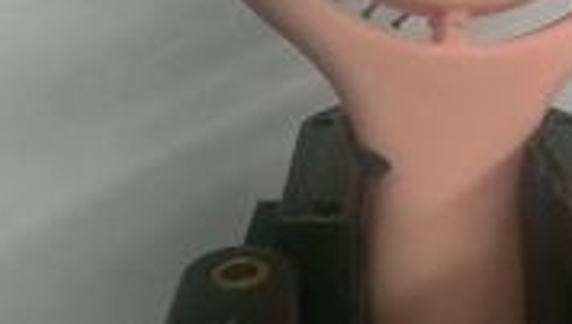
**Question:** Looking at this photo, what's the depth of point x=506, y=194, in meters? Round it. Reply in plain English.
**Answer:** Measured from the camera, point x=506, y=194 is 0.08 m away.

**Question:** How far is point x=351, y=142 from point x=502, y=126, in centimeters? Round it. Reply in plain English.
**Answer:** The direct distance between point x=351, y=142 and point x=502, y=126 works out to 2 cm.

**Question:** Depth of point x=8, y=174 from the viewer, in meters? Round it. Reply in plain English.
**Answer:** From where the picture was taken, point x=8, y=174 is about 0.17 m away.

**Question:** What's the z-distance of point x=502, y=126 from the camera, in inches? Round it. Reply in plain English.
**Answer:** From the viewpoint of this photo, point x=502, y=126 is 3 in away.

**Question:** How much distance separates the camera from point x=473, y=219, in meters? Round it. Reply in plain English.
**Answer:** Seen from the camera, point x=473, y=219 lies at a depth of 0.08 m.

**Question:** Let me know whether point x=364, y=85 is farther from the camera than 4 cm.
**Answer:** Yes

